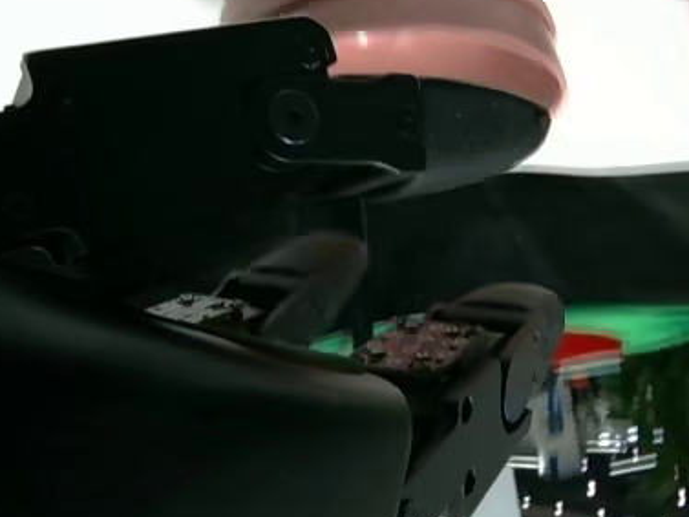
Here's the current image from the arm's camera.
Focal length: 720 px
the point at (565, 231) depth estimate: 80.9 centimetres
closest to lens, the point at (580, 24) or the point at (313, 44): the point at (313, 44)
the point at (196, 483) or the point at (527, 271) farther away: the point at (527, 271)
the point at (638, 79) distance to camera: 43.1 centimetres
